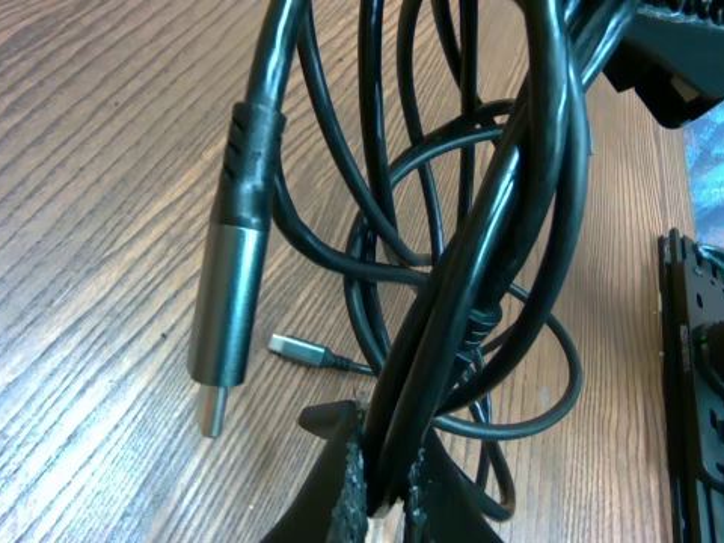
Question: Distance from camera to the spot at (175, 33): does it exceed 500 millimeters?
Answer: No.

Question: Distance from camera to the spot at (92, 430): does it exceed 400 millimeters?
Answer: No.

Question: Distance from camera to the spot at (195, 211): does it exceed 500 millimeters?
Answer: No.

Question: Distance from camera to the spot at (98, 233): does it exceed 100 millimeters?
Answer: Yes.

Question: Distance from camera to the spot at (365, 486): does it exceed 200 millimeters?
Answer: No.

